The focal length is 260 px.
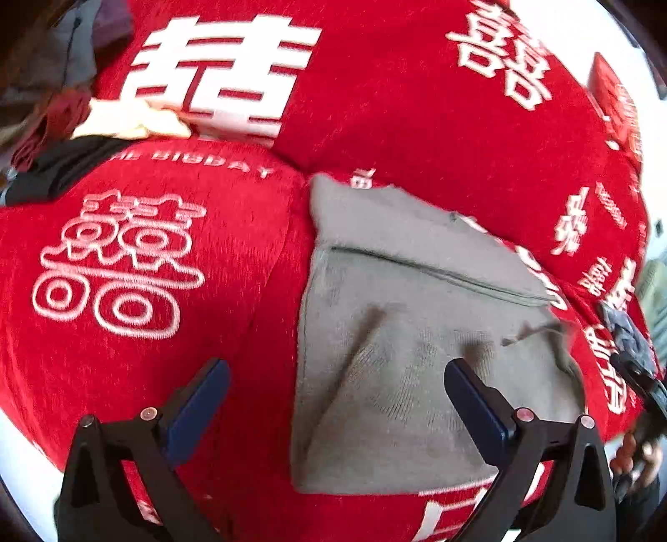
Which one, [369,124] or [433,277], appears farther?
[369,124]

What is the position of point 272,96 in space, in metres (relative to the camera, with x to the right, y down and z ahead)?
(-0.104, -0.314, 0.337)

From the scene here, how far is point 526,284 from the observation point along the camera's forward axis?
0.34 m

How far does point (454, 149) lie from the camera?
370 mm

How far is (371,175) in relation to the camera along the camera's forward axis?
1.370ft

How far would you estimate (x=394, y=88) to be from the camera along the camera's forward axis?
32.7cm

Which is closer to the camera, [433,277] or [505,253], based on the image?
[433,277]

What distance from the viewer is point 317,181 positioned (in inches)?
12.94

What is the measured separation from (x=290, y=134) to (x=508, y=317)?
17.21 inches

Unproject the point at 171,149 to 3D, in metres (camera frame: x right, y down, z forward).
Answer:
(-0.267, -0.220, 0.314)

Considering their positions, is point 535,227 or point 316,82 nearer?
point 316,82

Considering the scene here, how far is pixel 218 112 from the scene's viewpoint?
33.4cm

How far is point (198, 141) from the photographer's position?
352mm

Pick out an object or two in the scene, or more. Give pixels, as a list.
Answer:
- red blanket (146, 375)

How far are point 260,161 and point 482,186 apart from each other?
1.326ft

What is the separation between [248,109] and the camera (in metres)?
0.34

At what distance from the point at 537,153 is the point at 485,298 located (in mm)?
359

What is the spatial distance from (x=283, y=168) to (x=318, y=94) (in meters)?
0.14
